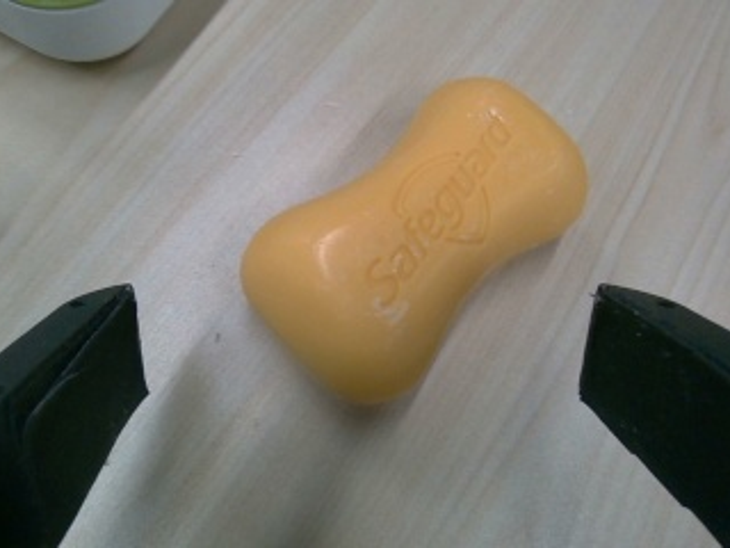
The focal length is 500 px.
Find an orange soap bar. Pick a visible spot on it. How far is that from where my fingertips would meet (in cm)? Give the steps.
Where the fingertips would meet: pixel (352, 307), depth ≈ 11.4 cm
Orange soap bar: pixel (366, 263), depth ≈ 11.3 cm
Ahead = object depth - fingertip depth = 11.3 - 11.4 = -0.1 cm
Right of the fingertips ≈ 0.3 cm
Down from the fingertips ≈ -1.0 cm
Distance = √(ahead² + right² + down²) = √((-0.1)² + 0.3² + (-1.0)²) = 1.0 cm
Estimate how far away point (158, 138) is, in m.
0.148
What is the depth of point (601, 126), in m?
0.166
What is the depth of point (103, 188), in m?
0.142
